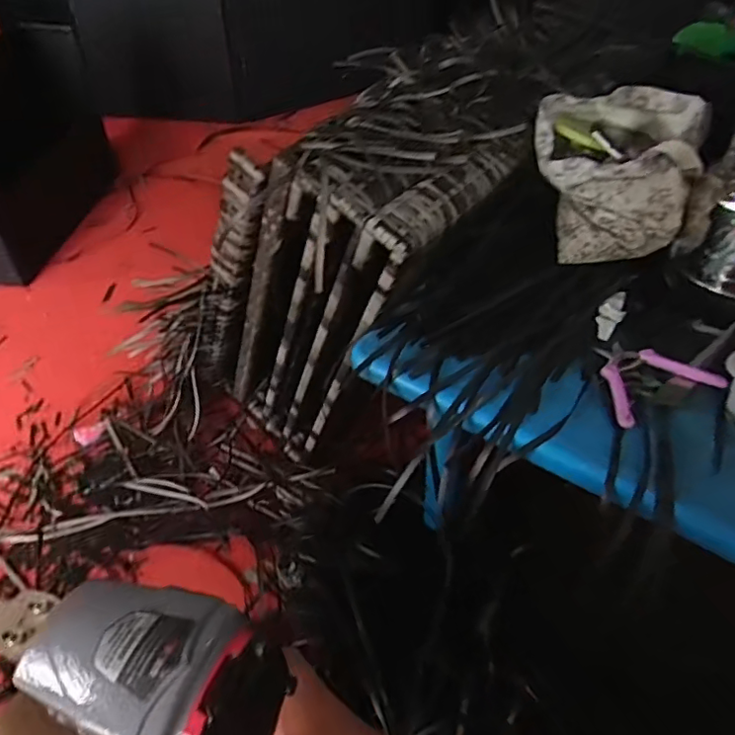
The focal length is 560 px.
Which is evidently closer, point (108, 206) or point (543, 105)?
point (543, 105)

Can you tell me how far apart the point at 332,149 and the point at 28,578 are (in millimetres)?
932

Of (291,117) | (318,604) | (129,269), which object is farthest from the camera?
(291,117)

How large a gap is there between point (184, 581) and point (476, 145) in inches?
32.53

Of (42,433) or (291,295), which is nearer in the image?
(291,295)

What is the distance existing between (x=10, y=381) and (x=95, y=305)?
0.311m

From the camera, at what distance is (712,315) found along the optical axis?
771mm

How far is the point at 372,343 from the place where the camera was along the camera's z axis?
0.740 m

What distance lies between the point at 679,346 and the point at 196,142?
1993 mm

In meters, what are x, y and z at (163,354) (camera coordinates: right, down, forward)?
(-0.421, -0.028, 1.172)

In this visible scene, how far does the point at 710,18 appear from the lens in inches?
88.03

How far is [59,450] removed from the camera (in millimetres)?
1239

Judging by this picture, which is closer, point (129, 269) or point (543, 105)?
point (543, 105)

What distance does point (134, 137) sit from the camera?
7.005 ft

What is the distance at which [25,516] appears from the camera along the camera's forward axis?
44.59 inches

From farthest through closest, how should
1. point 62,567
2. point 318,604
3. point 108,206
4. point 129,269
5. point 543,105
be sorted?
point 108,206
point 129,269
point 62,567
point 318,604
point 543,105

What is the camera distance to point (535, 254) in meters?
0.838

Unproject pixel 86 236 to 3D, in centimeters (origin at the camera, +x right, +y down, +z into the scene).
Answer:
(-91.4, -42.6, 184.9)

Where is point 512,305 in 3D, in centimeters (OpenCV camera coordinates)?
(18.8, -8.0, 72.5)

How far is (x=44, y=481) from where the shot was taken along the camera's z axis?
1184 mm

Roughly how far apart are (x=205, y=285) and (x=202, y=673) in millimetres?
893

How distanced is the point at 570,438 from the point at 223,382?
877 mm

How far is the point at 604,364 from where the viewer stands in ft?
2.339
